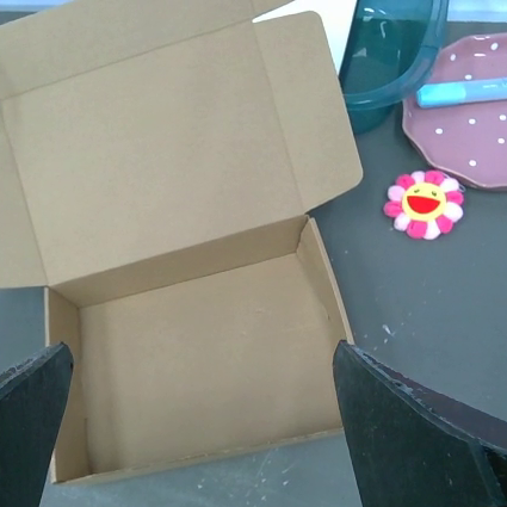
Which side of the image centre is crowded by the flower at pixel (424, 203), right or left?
right

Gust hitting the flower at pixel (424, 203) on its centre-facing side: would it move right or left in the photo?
right

